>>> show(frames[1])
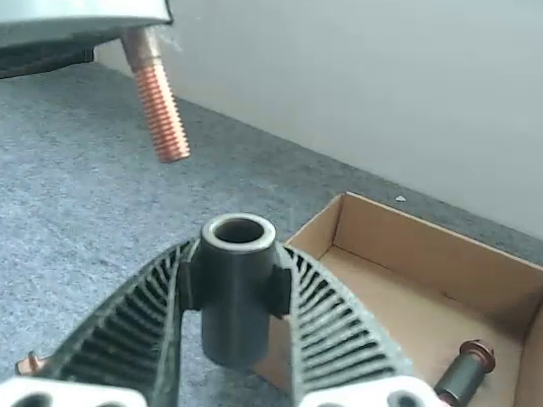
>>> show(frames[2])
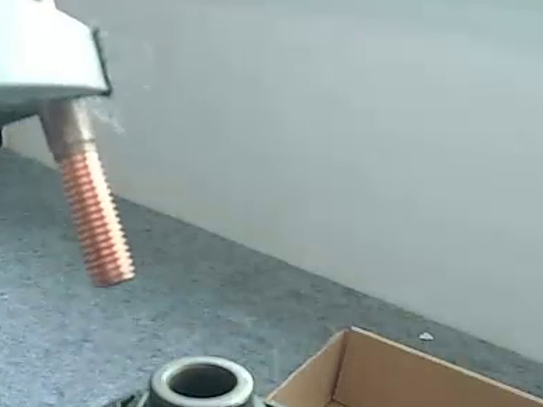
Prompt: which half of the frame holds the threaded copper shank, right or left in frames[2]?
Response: left

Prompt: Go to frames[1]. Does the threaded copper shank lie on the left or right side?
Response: left

